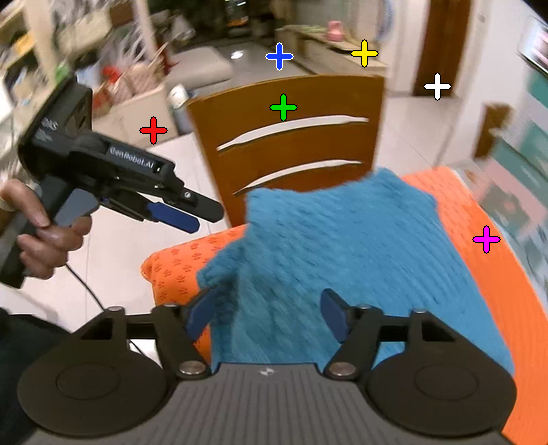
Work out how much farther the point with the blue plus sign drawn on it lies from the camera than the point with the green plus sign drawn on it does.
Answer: 2.46 meters
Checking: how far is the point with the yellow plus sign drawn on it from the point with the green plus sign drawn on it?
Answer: 2.60 meters
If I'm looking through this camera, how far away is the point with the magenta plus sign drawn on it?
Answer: 0.34 meters
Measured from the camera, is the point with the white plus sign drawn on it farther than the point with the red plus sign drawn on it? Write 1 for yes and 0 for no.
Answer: 1
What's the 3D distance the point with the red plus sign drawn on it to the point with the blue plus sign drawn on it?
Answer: 2.32 meters
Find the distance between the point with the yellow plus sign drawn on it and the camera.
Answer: 2.13 meters
